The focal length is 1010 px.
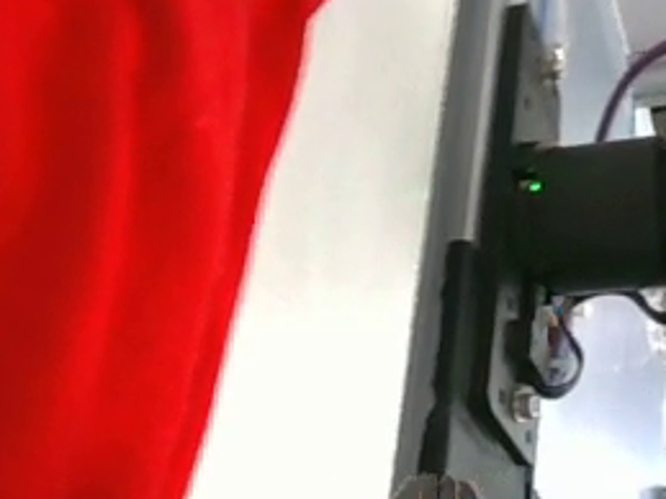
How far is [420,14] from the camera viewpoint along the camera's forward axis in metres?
0.363

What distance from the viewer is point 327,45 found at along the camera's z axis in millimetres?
287

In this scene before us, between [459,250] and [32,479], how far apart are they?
0.880 feet

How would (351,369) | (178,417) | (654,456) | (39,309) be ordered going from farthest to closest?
(654,456)
(351,369)
(178,417)
(39,309)

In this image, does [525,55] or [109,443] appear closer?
[109,443]

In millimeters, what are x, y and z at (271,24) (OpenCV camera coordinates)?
(-13, -48, 232)

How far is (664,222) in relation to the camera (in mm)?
381

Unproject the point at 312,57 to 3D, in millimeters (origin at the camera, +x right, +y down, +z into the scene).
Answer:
(-5, -49, 275)

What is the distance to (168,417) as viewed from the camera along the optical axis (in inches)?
6.72

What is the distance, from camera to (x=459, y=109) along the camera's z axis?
0.400 metres

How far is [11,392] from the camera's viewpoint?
13.6 centimetres

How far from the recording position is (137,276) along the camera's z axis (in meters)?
0.166

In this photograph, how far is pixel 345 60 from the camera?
298 millimetres

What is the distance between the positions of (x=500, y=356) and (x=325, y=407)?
5.14 inches

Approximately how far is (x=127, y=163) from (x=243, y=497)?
93mm

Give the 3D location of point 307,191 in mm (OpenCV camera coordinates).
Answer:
(-6, -14, 266)

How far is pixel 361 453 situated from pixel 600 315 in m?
0.357

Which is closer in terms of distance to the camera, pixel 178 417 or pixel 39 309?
pixel 39 309

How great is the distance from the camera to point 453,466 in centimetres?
34.7

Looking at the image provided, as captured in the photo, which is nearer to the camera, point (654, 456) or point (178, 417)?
point (178, 417)

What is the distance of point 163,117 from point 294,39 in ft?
0.263

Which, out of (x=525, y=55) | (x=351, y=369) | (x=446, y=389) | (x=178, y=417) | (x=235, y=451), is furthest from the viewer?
(x=525, y=55)

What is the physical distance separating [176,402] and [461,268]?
0.732ft
